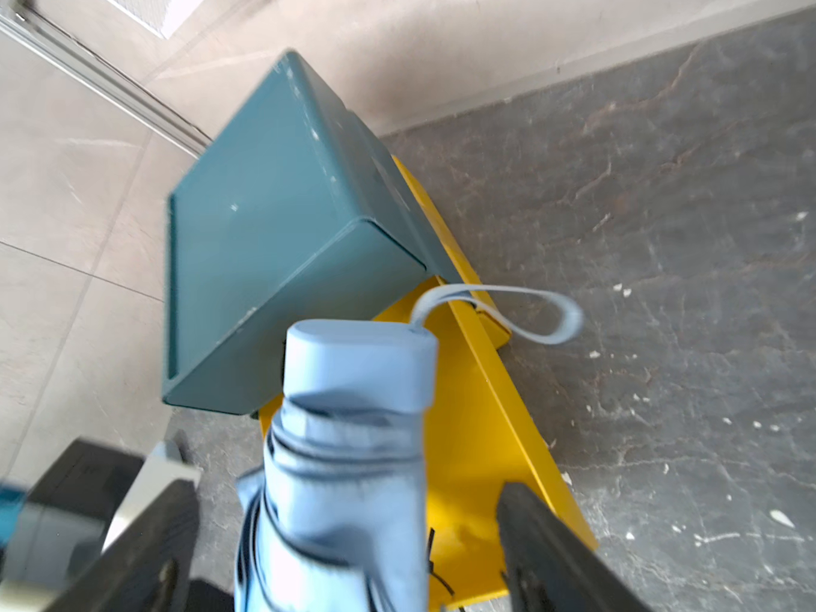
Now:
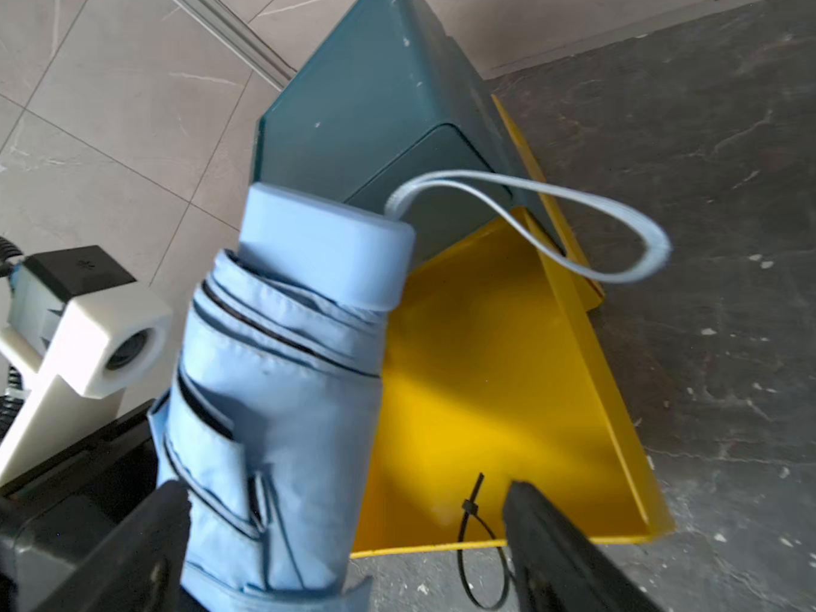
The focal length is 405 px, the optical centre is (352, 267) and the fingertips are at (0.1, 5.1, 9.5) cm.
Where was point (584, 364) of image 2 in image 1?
[499, 402]
